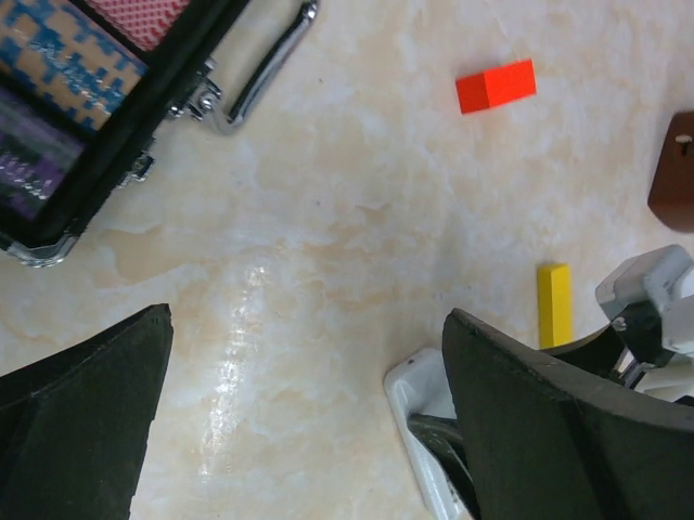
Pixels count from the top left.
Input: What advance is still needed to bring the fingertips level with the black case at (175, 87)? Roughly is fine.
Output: 0.11 m
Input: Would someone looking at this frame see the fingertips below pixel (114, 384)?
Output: no
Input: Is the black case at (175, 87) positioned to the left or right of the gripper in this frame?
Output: left
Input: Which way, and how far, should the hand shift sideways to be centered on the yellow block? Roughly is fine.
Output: right by 0.21 m
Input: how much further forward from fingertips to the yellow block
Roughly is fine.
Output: 0.15 m
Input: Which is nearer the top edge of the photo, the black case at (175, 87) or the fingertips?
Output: the black case at (175, 87)
